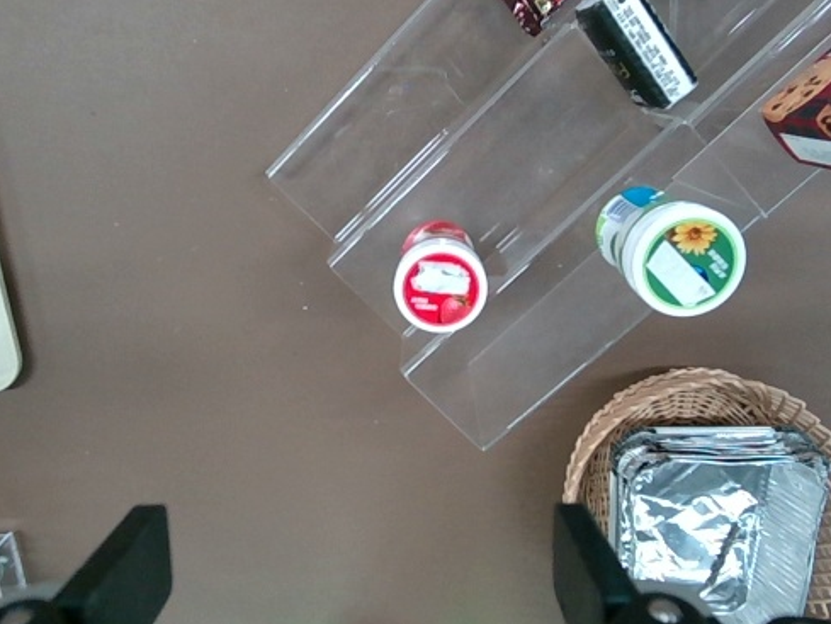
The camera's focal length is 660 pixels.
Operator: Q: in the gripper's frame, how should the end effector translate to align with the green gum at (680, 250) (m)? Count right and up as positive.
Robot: (0.139, 0.049)
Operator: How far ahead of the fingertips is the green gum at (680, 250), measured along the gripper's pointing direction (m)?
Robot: 0.162
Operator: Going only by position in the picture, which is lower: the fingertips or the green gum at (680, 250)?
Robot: the fingertips
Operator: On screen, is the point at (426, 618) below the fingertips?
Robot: yes
